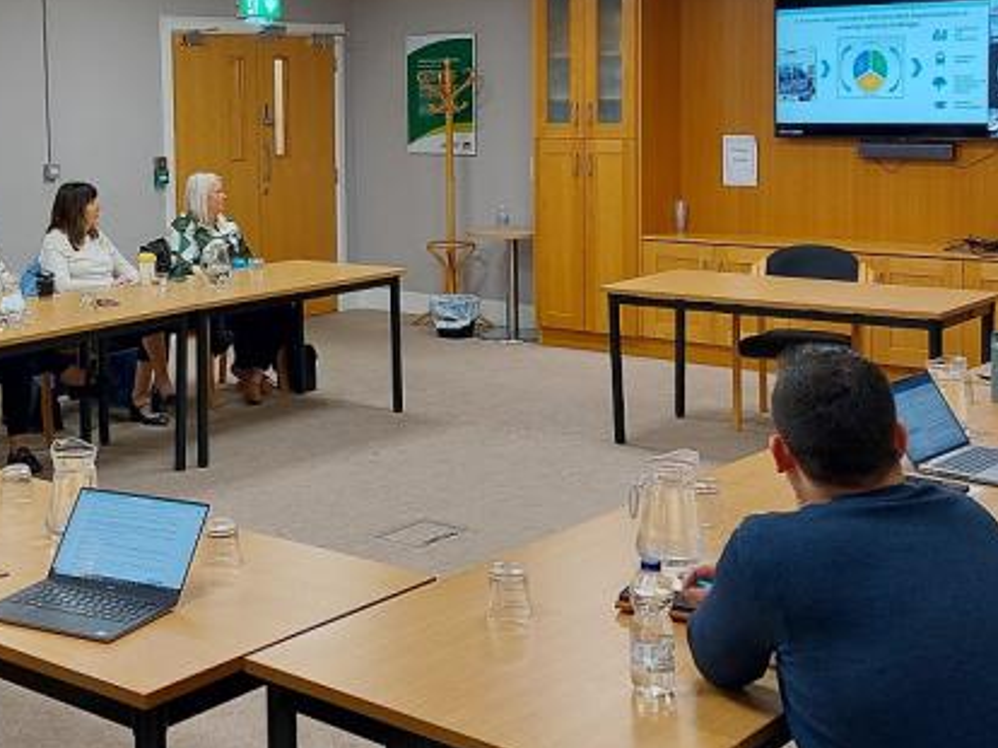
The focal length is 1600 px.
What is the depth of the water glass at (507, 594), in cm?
258.8
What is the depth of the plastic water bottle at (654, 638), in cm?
226.2
